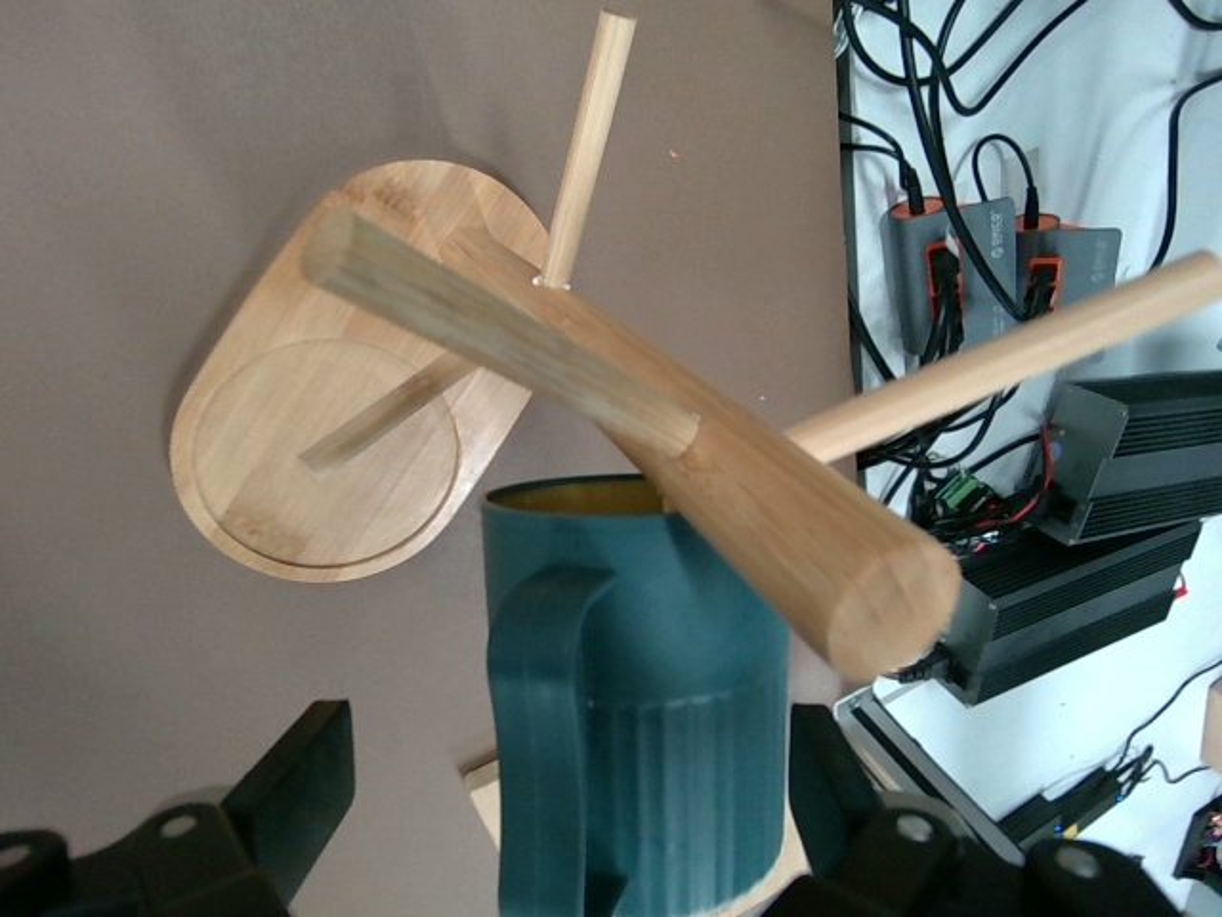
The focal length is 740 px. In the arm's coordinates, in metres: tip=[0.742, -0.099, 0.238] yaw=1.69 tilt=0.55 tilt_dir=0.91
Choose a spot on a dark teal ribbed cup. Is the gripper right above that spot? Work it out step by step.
Dark teal ribbed cup: pixel (638, 679)
Spot straight below the gripper: (570, 746)
Offset right in the picture ≈ 0.014 m
Offset up in the picture ≈ 0.019 m
Picture right, in the arm's axes = (cos(yaw), sin(yaw)) = (cos(1.69), sin(1.69)) = (-0.119, 0.993)
Picture up, in the arm's axes = (-sin(yaw), cos(yaw)) = (-0.993, -0.119)
Move = offset right · picture right + offset up · picture up = 0.014 · (-0.119, 0.993) + 0.019 · (-0.993, -0.119) = (-0.021, 0.012) m
Goal = tip + move = (0.742, -0.099) + (-0.021, 0.012) = (0.721, -0.087) m
Length of the move = √((-0.021)² + 0.012²) = 0.024 m
Lined up (within 0.02 m)? 0.024 ≥ 0.02, so no
